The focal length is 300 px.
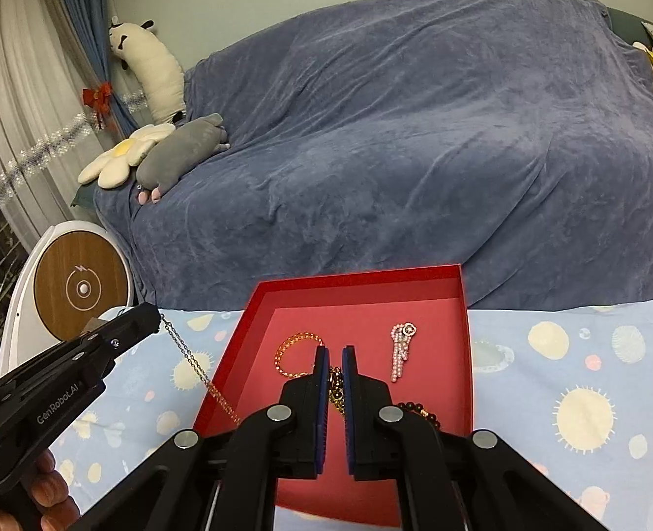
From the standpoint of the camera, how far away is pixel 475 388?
0.234 metres

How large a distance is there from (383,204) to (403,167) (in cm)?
10.0

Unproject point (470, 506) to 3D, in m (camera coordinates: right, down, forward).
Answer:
(0.034, 0.058, 0.049)

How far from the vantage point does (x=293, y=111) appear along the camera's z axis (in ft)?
3.383

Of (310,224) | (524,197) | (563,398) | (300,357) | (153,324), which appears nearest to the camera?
(153,324)

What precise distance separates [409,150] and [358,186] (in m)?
0.150

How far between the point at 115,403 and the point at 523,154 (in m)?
0.909

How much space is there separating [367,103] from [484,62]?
43.8 cm

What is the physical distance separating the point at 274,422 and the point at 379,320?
0.266m

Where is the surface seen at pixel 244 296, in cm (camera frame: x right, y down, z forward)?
(-27.6, 10.3, 99.1)

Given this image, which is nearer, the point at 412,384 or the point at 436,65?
the point at 412,384

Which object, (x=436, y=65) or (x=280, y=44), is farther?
(x=280, y=44)

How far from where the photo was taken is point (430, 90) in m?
0.810

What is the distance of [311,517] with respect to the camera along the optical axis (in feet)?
0.612

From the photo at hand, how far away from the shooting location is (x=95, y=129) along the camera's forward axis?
1160 millimetres

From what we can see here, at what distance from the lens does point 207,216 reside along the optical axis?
873 mm

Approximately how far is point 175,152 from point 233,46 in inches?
24.79

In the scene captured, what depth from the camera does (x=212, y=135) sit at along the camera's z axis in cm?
111.6

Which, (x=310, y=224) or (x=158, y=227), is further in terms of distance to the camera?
(x=158, y=227)

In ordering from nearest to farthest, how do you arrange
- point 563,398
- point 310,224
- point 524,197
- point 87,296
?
1. point 563,398
2. point 524,197
3. point 310,224
4. point 87,296

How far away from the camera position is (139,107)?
4.744ft

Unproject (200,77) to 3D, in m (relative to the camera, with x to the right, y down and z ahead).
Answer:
(-0.640, -0.954, 1.224)

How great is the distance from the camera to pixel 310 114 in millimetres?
997
